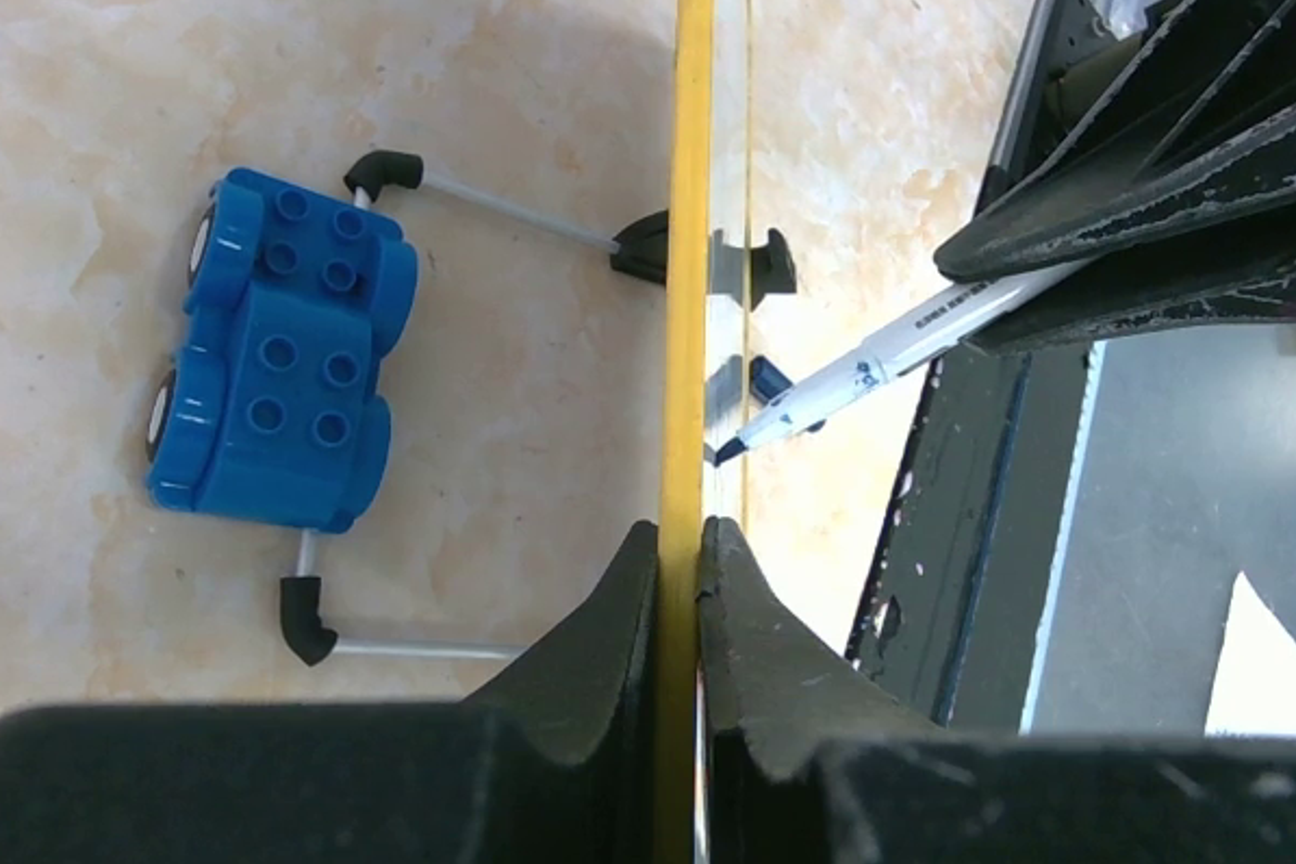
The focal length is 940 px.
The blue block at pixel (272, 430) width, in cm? 5 cm.
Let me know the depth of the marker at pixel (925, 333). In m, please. 0.17 m.
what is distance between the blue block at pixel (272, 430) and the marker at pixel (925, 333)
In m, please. 0.16 m.
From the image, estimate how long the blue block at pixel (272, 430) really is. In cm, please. 9 cm.
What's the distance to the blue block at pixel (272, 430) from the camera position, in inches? 9 in.
